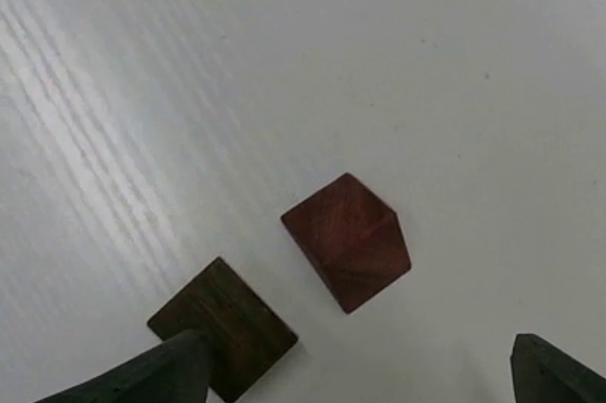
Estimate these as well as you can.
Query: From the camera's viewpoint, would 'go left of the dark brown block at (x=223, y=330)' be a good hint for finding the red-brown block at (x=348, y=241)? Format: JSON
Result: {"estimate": "no"}
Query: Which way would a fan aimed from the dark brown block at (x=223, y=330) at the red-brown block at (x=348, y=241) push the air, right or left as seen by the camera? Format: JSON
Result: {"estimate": "right"}
